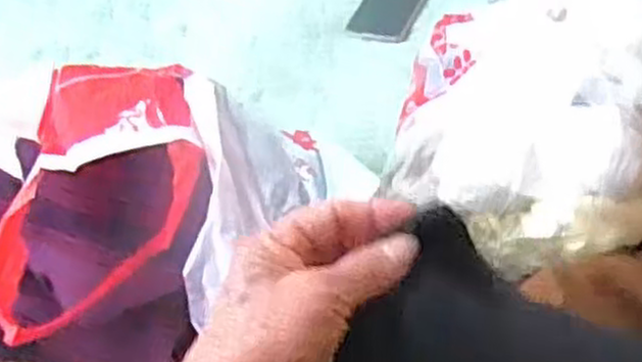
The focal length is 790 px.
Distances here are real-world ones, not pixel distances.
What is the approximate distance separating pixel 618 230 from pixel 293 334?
0.32 m

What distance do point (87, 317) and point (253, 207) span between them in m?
0.11

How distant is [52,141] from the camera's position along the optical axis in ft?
1.53

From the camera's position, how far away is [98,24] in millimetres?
1018

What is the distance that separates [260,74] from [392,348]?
59.3 cm

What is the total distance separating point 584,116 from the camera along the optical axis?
512 millimetres

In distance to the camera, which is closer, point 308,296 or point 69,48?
point 308,296

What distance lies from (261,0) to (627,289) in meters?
0.67

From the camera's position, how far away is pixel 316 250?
1.129 ft

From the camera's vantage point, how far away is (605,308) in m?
0.46

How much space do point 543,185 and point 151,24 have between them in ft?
2.06

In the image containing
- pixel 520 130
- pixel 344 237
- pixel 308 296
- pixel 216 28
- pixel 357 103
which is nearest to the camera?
pixel 308 296

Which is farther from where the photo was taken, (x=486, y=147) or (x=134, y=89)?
(x=486, y=147)

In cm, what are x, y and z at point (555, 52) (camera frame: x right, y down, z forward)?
(16.5, -9.1, 54.2)

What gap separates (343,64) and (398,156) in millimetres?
299

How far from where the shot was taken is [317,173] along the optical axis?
2.029ft

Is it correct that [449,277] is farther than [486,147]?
No

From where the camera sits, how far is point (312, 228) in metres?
0.34

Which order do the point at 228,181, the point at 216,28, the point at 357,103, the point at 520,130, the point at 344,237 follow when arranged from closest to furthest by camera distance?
the point at 344,237, the point at 228,181, the point at 520,130, the point at 357,103, the point at 216,28

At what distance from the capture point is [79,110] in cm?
47.2

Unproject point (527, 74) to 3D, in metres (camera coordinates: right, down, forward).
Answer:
(0.143, -0.074, 0.537)

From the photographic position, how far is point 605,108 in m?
0.51

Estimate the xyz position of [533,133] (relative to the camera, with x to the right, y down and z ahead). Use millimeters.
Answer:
(144, -32, 524)
